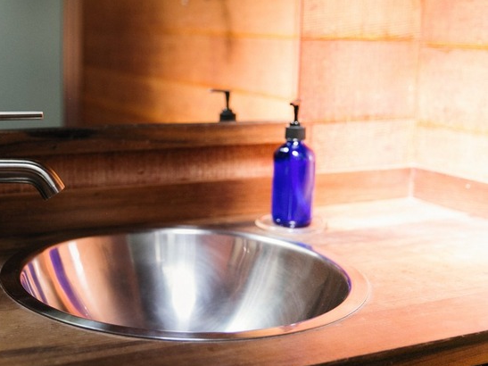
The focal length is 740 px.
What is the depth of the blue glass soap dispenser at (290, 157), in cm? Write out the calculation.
Edges: (297, 101), (289, 228)
True size ≈ 23.8 cm
Size in the image = √((297 − 289)² + (228 − 101)²) = 127 px
Depth = focal length × true size ÷ size in the image = 740 × 23.8 ÷ 127 = 138.7 cm
